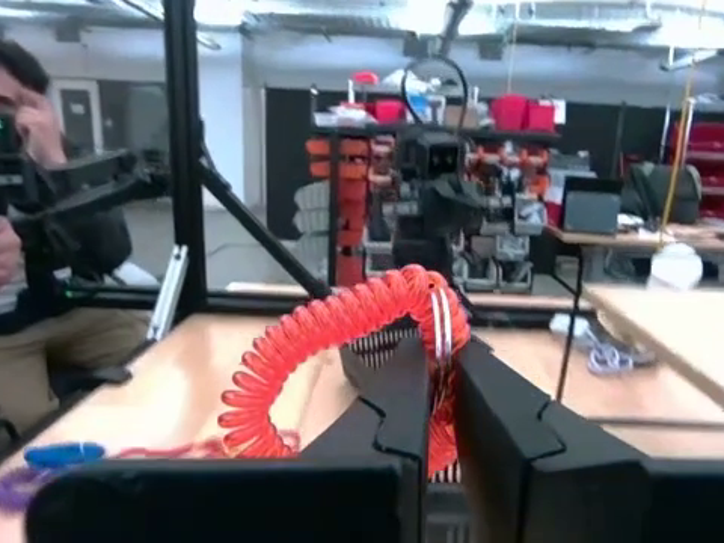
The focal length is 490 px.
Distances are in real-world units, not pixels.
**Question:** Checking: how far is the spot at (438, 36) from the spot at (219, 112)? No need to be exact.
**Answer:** Approximately 195cm

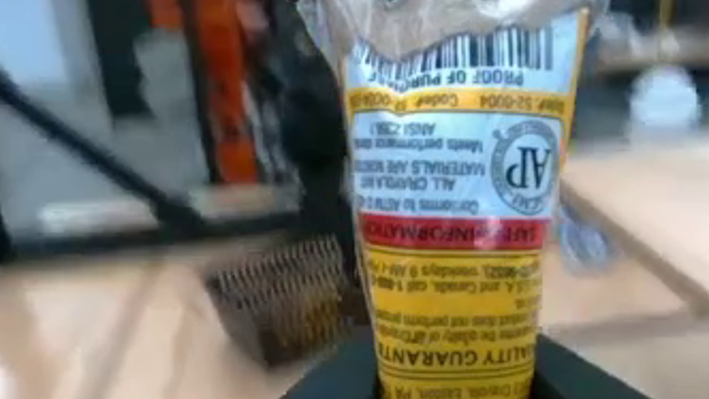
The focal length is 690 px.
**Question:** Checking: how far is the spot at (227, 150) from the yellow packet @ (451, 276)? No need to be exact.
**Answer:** Approximately 266cm

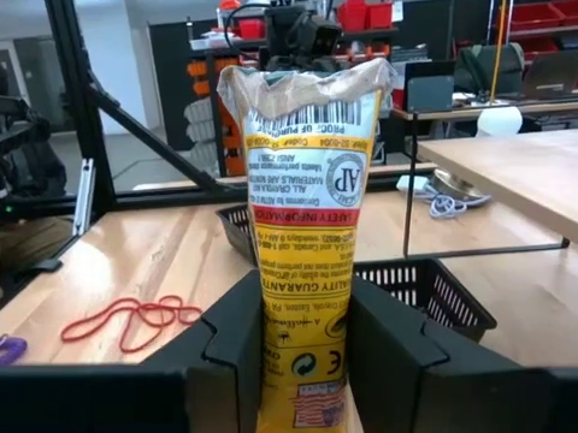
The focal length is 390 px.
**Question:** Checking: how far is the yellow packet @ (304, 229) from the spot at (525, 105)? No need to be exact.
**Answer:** Approximately 234cm

